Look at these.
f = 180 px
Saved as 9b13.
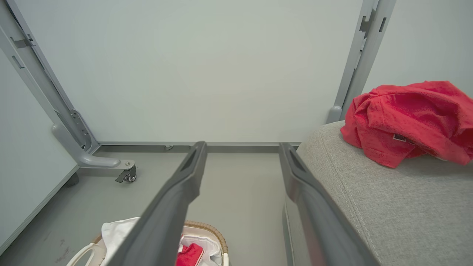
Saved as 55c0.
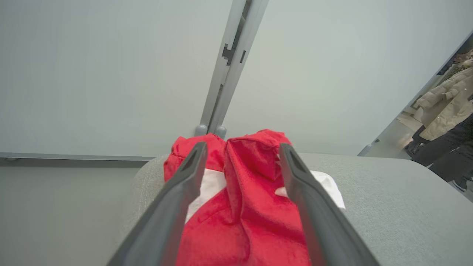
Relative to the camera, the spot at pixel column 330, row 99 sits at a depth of 29 inches.
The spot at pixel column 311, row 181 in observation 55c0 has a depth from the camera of 3 inches.
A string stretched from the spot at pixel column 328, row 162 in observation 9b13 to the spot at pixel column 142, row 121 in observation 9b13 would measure 26 inches.
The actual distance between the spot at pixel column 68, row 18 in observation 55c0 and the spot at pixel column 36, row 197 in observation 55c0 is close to 19 inches.
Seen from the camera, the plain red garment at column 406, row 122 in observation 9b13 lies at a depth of 8 inches.
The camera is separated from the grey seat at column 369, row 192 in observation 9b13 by 9 inches.
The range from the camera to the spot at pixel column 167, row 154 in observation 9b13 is 32 inches.
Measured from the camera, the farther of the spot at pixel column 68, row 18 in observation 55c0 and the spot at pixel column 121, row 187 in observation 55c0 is the spot at pixel column 121, row 187 in observation 55c0.
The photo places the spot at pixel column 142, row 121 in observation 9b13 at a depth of 28 inches.
